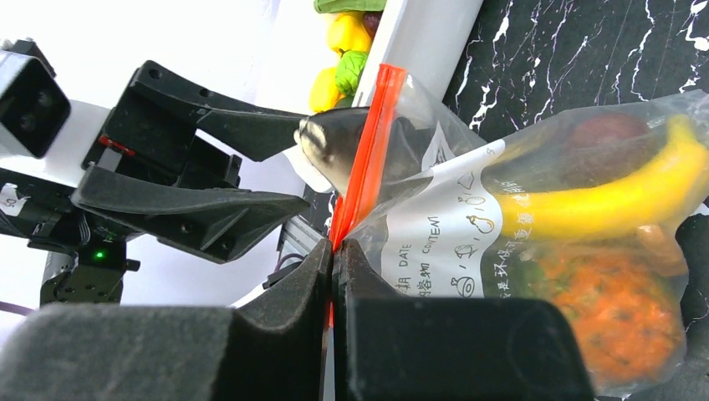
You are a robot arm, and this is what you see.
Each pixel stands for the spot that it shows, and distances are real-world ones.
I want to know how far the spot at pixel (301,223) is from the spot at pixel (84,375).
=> Measured in 3D, the distance from the spot at pixel (301,223) to the spot at pixel (84,375) is 74.2 cm.
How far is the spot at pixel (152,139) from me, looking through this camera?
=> From the lens, the spot at pixel (152,139) is about 21.4 cm away.
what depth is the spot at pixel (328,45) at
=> The camera depth at the spot at pixel (328,45) is 60.4 cm.
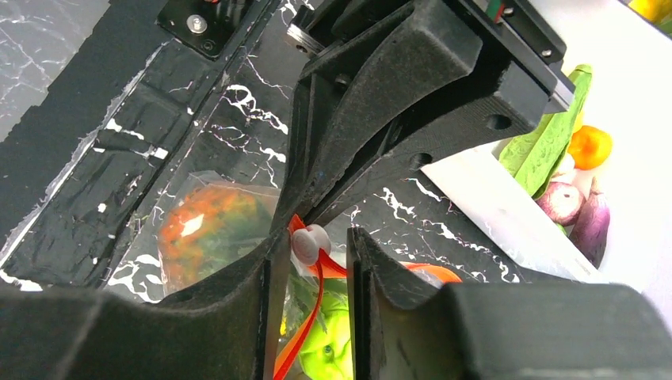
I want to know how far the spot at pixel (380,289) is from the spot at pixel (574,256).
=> Measured in 3D, the distance from the spot at pixel (380,289) to the spot at pixel (574,256) is 38.4 cm.
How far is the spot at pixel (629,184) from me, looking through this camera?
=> From the lens, the spot at pixel (629,184) is about 48.9 cm away.
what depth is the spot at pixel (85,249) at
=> The camera depth at the spot at pixel (85,249) is 32.1 cm.
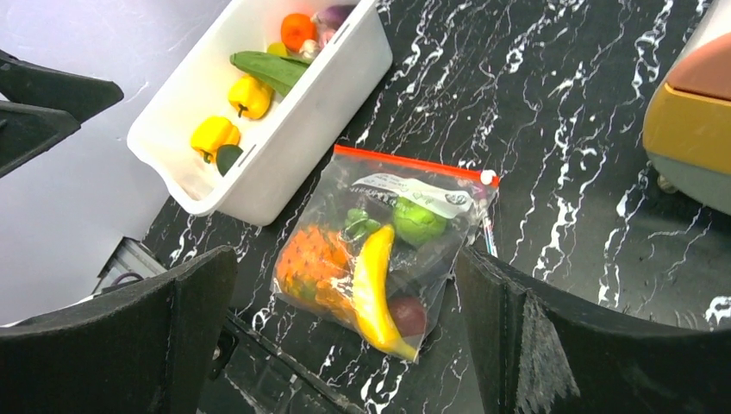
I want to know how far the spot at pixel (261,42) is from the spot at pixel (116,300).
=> Measured in 3D, the distance from the spot at pixel (261,42) to the spot at pixel (116,300) is 73.5 cm.
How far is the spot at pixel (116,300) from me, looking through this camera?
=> From the lens, the spot at pixel (116,300) is about 9.1 cm away.
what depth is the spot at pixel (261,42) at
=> The camera depth at the spot at pixel (261,42) is 72.2 cm.
